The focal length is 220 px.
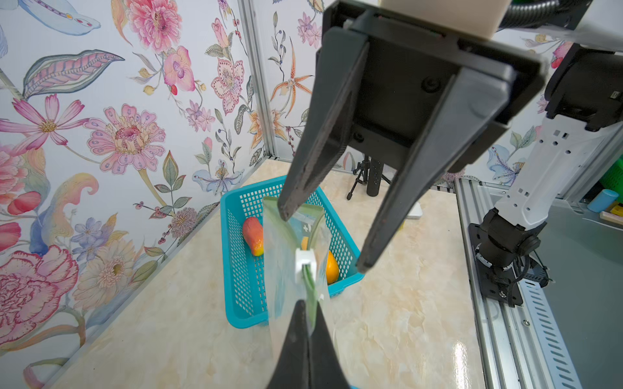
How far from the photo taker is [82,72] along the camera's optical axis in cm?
38.0

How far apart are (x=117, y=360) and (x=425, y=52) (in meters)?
0.630

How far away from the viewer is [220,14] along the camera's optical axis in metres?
0.629

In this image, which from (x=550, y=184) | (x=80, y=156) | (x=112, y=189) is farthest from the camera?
(x=112, y=189)

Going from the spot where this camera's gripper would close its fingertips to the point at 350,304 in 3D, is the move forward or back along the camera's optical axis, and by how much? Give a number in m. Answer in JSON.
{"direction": "forward", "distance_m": 0.372}

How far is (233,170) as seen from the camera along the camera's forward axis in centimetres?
80.6

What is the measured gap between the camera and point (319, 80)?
0.095 metres

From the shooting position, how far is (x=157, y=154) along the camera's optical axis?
53.0cm

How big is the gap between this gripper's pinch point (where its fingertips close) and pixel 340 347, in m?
0.393

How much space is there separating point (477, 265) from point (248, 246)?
21.80 inches

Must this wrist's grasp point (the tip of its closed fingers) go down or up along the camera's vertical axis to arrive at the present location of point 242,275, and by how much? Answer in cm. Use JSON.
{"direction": "down", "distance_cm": 12.6}

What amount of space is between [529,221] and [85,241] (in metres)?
0.835

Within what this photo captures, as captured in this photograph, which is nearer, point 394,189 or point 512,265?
point 394,189

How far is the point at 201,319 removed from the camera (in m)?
0.459

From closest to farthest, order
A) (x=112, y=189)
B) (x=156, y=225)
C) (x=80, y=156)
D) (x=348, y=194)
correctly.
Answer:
(x=80, y=156)
(x=112, y=189)
(x=156, y=225)
(x=348, y=194)

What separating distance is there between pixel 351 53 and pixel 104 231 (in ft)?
1.924

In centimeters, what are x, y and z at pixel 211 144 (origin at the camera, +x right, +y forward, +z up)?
(-30.5, 68.4, 13.3)

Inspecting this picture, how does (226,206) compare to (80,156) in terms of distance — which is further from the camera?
(226,206)

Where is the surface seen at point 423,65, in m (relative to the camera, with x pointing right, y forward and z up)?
(0.047, 0.089, 0.047)

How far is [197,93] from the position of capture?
1.987ft

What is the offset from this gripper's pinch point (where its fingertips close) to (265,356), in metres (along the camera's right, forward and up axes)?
(-0.080, 0.310, -0.241)

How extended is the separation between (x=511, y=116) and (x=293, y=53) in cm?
76.8

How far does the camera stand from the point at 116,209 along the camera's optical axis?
46.5 centimetres

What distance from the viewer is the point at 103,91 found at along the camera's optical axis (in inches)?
16.23

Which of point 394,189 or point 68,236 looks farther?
point 68,236

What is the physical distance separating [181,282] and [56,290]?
8.01 inches

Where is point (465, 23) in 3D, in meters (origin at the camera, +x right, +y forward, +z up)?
(0.066, 0.092, 0.066)
